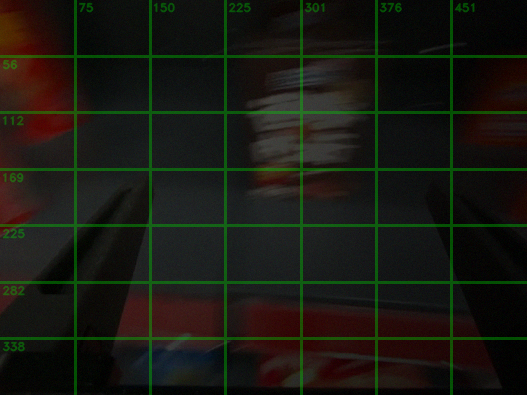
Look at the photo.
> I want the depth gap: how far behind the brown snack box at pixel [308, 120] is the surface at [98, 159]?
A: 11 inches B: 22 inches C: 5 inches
C
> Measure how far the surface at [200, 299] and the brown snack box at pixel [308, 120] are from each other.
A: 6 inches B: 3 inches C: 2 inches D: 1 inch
A
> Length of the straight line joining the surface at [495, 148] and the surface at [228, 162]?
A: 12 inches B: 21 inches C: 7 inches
A
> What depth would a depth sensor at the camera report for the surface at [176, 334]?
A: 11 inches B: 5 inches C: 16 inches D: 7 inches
A
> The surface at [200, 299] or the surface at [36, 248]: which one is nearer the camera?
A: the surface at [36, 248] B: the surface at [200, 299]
B
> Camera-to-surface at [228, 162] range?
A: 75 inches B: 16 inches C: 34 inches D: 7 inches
B
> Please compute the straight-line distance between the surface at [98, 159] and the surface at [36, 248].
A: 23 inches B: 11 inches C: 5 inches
C
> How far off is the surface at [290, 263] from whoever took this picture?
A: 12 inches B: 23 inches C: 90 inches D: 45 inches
A
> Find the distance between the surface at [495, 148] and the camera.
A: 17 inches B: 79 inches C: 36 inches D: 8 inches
A
